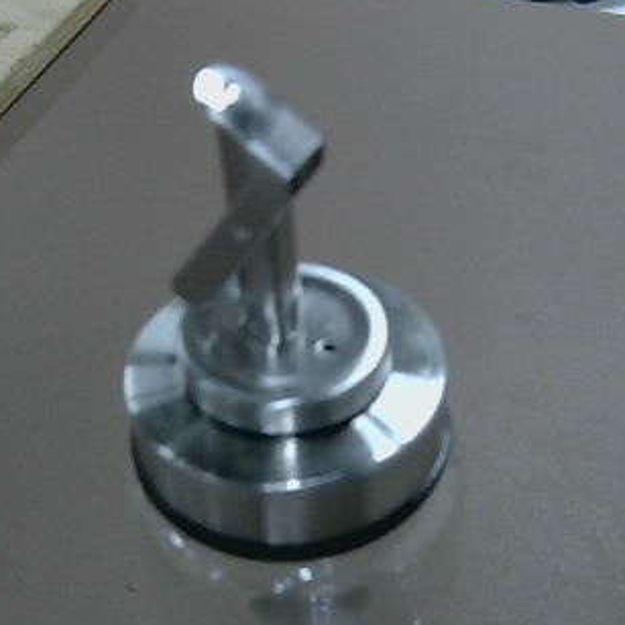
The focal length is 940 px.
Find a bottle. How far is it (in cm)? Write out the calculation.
Location: (283, 387)
Edges: (138, 486), (450, 455)
Size in pixels = √((450 - 138)² + (486 - 455)²) = 314 px
Actual size ≈ 4.9 cm
Distance from the camera = focal length × actual size / size in pixels = 940 × 4.9 / 314 = 14.7 cm
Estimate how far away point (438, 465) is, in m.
0.148
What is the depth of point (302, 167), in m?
0.116
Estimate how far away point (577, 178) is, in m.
0.455
